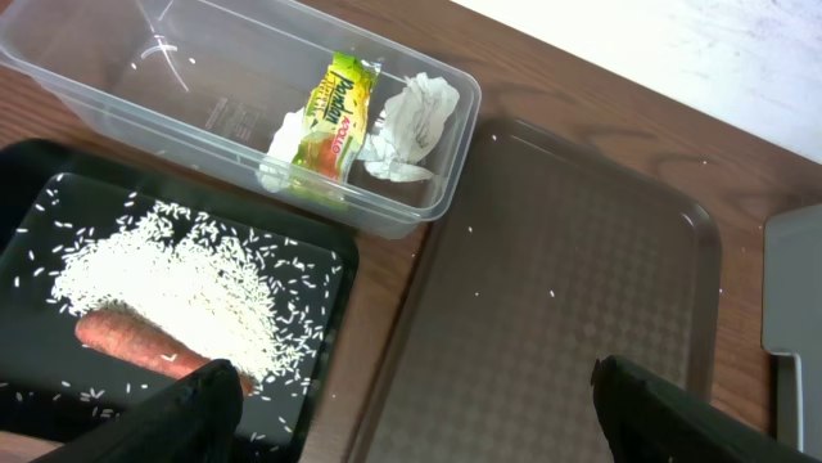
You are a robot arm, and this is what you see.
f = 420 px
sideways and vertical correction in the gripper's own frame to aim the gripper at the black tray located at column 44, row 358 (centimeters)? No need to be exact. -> 27 cm to the left; 14 cm down
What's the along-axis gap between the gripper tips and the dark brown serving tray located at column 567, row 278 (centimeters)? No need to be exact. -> 28 cm
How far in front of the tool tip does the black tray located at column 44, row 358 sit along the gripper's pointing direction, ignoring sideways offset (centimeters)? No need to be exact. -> 16 cm
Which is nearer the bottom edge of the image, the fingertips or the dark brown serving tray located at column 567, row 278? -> the fingertips
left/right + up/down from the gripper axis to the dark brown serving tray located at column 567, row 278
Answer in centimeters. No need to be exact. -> 15 cm to the right; 15 cm down
